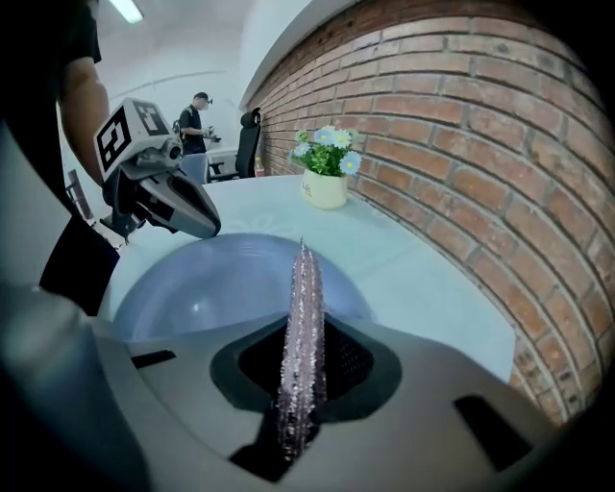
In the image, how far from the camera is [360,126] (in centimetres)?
34.4

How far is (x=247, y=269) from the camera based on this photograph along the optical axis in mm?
173

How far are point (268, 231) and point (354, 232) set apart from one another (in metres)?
0.160

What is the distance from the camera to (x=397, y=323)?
138 millimetres

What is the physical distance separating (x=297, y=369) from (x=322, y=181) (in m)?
0.315

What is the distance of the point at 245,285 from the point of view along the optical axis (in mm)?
157

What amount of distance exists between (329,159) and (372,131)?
197mm

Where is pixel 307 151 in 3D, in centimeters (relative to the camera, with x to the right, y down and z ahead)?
(-0.3, -18.8, 26.7)

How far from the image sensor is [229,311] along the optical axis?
132 millimetres

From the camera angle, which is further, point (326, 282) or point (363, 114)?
point (363, 114)

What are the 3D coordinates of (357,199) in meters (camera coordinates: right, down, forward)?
(0.146, -0.134, 0.415)

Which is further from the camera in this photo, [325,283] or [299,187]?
[299,187]

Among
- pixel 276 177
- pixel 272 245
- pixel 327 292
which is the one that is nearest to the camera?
pixel 327 292

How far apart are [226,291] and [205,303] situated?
0.089 ft

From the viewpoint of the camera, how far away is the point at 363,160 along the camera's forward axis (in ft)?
1.244

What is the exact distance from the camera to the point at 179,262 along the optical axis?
0.460 ft

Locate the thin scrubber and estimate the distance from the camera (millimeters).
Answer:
[302, 336], 63 millimeters

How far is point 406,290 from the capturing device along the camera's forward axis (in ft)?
0.571
